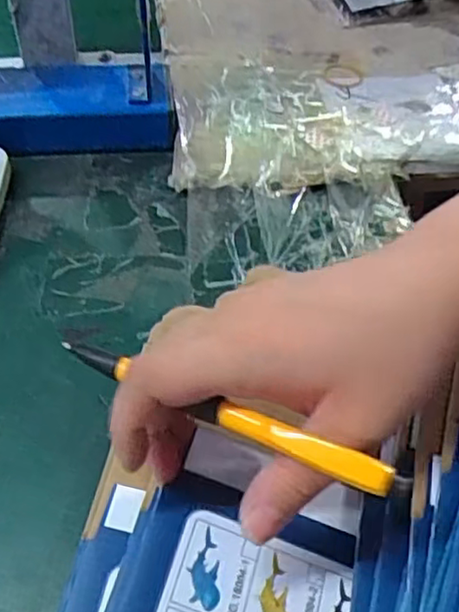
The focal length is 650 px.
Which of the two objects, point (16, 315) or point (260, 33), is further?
point (260, 33)

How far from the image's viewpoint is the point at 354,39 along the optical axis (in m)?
0.569

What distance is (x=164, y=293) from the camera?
38.4 centimetres

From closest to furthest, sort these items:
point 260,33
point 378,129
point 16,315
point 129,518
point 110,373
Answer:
1. point 110,373
2. point 129,518
3. point 16,315
4. point 378,129
5. point 260,33

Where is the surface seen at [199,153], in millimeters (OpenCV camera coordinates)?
(-21, -101, 450)

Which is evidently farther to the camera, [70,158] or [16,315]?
[70,158]

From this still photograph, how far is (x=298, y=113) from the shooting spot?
488 millimetres

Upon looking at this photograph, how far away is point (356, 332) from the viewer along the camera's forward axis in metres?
0.204

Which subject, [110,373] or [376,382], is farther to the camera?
[110,373]

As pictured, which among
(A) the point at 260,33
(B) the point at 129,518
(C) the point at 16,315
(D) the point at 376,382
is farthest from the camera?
(A) the point at 260,33

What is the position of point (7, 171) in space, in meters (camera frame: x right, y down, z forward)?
(-0.144, -0.086, 0.424)

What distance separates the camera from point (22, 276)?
38.3 centimetres

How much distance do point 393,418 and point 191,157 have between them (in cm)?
28.7

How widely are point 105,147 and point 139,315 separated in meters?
0.148

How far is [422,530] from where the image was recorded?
21.4 cm

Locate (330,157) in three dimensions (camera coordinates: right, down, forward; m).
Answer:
(0.068, -0.099, 0.460)

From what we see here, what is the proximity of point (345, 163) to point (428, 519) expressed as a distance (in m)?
0.296

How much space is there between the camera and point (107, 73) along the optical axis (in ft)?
1.564

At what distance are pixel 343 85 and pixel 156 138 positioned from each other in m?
0.156

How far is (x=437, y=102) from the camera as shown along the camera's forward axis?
513 millimetres

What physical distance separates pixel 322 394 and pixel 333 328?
0.068ft

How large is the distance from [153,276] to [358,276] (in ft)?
0.651

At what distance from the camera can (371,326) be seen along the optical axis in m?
0.205
